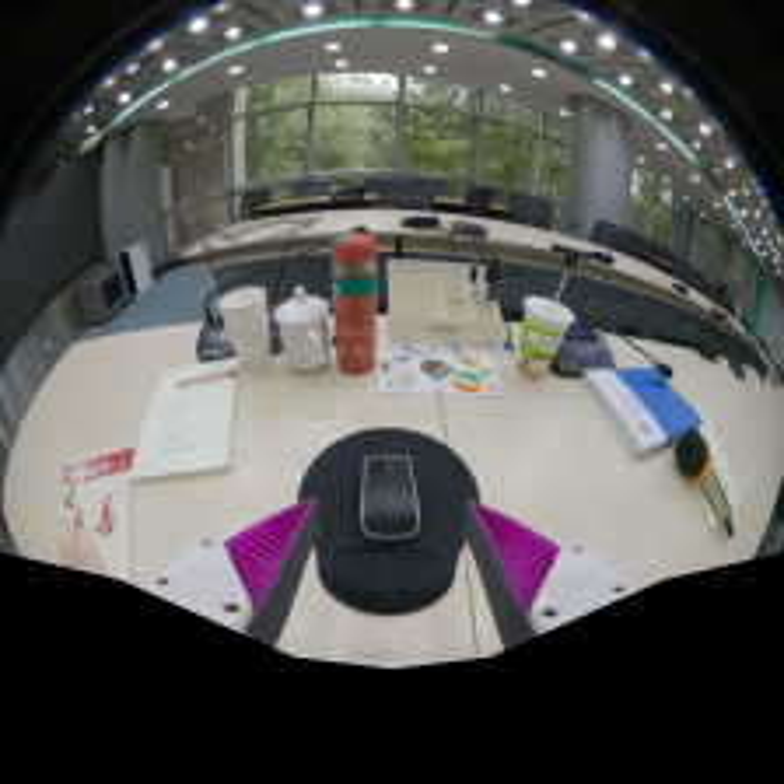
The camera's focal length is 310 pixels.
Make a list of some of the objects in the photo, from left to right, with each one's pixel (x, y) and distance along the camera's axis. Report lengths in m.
1. red and white booklet: [187, 428]; 0.389 m
2. white lidded mug: [243, 309]; 0.416 m
3. white lidded mug: [302, 320]; 0.438 m
4. red thermos bottle: [355, 257]; 0.387 m
5. black mouse pad: [393, 579]; 0.252 m
6. colorful sticker sheet: [400, 365]; 0.535 m
7. beige desk organizer: [428, 302]; 0.587 m
8. white paper cup: [544, 327]; 0.433 m

